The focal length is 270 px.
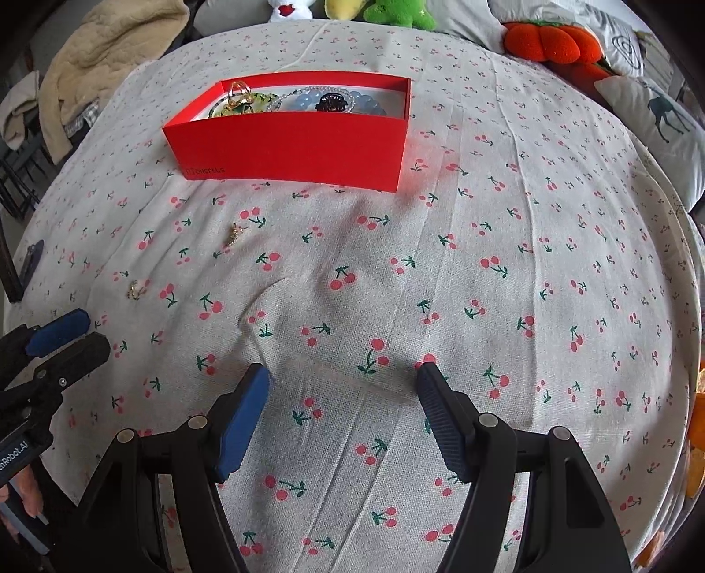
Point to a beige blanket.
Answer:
[102,57]

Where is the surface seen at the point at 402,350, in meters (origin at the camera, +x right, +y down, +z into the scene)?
(0.027, 0.025, 0.125)

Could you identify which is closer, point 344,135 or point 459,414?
point 459,414

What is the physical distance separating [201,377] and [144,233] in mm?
132

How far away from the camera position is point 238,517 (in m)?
0.088

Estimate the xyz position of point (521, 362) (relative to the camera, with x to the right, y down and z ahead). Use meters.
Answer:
(0.095, 0.035, 0.121)

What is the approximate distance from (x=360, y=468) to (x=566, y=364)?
0.133 m

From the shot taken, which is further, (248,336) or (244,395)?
(248,336)

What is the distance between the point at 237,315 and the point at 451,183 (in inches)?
6.59

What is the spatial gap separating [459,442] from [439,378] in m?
0.034

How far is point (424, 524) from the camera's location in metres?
0.085

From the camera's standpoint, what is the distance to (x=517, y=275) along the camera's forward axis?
14.3 centimetres

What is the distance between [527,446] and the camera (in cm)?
6.0

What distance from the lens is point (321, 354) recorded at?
0.123 m

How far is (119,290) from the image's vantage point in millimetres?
142

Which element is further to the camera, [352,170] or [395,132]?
[352,170]

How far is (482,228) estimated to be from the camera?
0.523 ft

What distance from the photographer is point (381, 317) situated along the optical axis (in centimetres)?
13.3
